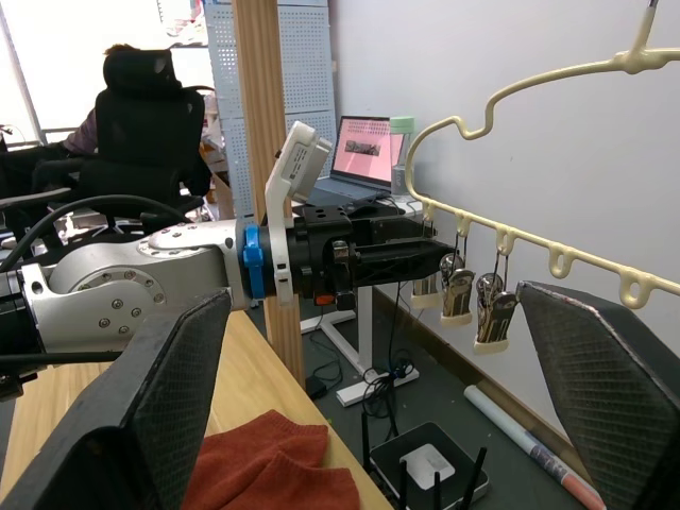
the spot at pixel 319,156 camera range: 10.0 inches
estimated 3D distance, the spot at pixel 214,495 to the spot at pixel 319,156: 12.0 inches
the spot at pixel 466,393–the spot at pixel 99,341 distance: 51.5 inches
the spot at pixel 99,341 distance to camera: 8.8 inches
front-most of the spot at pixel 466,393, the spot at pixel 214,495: the spot at pixel 214,495
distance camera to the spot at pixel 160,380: 2.6 inches
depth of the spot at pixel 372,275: 10.6 inches
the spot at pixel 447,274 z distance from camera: 10.5 inches
